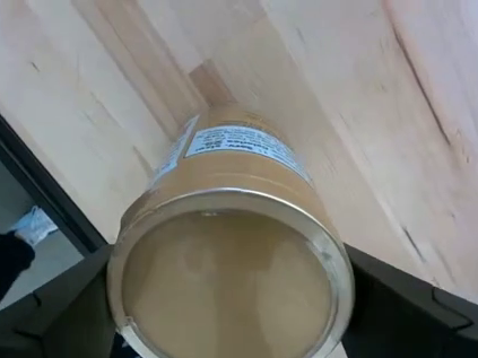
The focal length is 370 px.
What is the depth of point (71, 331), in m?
0.069
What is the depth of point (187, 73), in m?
0.175
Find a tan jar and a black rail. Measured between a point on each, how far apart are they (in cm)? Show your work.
Tan jar: pixel (223, 281), depth ≈ 8.7 cm
Black rail: pixel (1, 132), depth ≈ 20.5 cm
Gap across the image ≈ 12.8 cm
Depth gap = 20.5 - 8.7 = 11.8 cm
Straight-line distance = √(gap across the image² + depth gap²) = √(12.8² + 11.8²) = 17.4 cm
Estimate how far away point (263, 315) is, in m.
0.088
